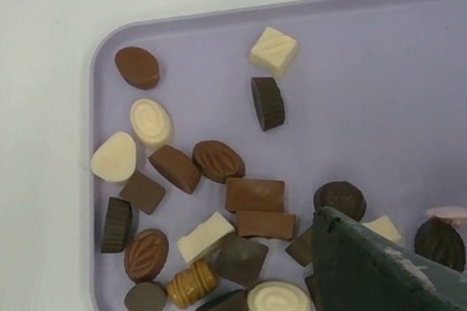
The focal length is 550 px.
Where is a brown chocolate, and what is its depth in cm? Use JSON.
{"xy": [216, 159], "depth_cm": 35.4}
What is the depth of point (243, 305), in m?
0.325
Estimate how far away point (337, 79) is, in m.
0.369
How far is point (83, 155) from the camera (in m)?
0.391
